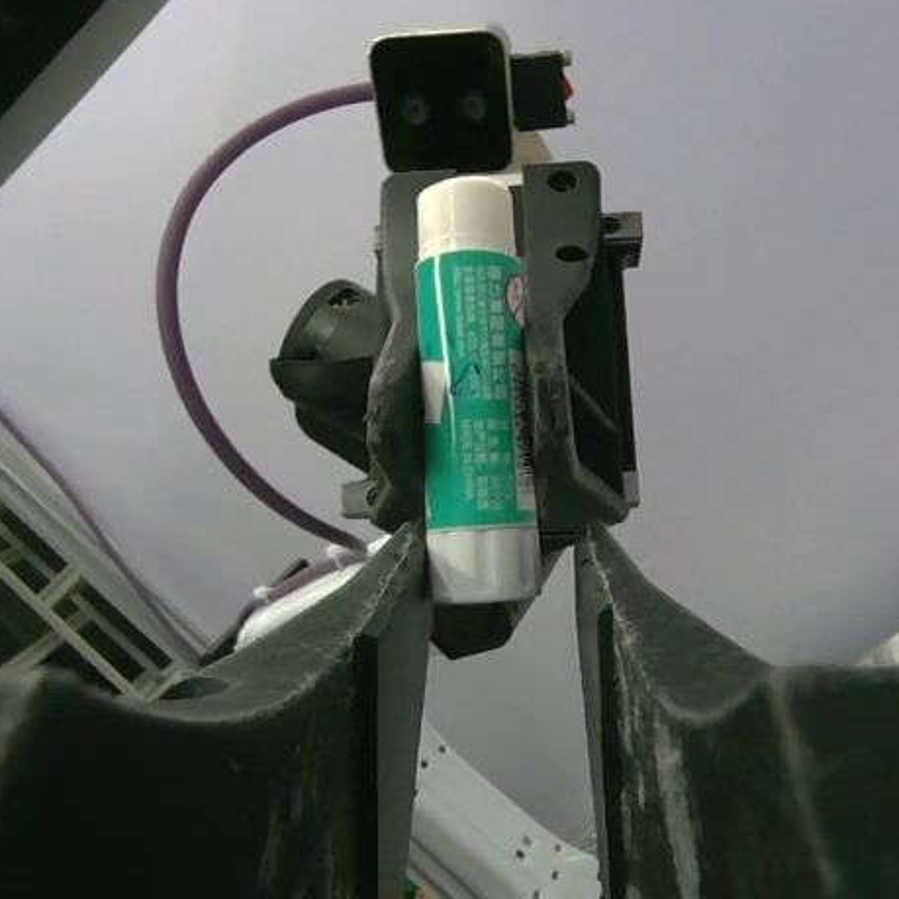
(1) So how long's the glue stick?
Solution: approx. 7.2 centimetres
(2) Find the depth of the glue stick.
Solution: approx. 12.8 centimetres
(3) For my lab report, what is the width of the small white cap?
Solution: approx. 1.7 centimetres
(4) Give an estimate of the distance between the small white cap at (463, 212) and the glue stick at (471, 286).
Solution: approx. 1.4 centimetres
